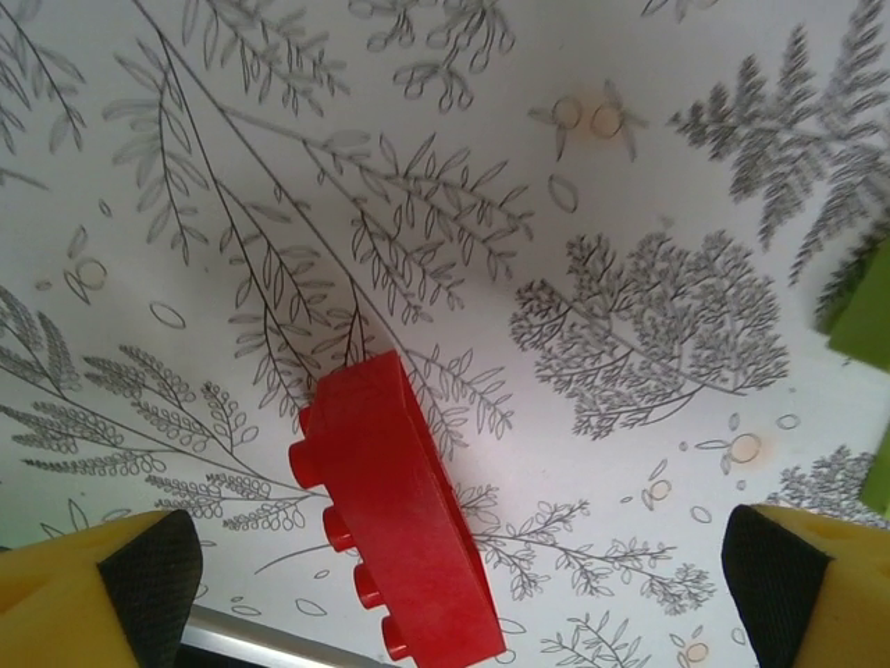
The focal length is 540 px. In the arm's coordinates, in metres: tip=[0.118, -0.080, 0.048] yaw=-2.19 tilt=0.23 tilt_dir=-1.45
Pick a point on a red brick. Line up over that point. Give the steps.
Red brick: pixel (397, 515)
Spot straight below the gripper: (451, 501)
Offset right in the picture ≈ -0.010 m
Offset up in the picture ≈ -0.003 m
Picture right, in the arm's axes = (cos(yaw), sin(yaw)) = (cos(-2.19), sin(-2.19)) = (-0.580, -0.814)
Picture up, in the arm's axes = (-sin(yaw), cos(yaw)) = (0.814, -0.580)
Move = offset right × picture right + offset up × picture up = -0.010 × (-0.580, -0.814) + (-0.003) × (0.814, -0.580) = (0.003, 0.010) m
New position = tip + move = (0.118, -0.080) + (0.003, 0.010) = (0.121, -0.070) m
Length of the move = √(0.003² + 0.010²) = 0.010 m
Lined up already (within 0.02 m)? 0.010 < 0.02, so yes
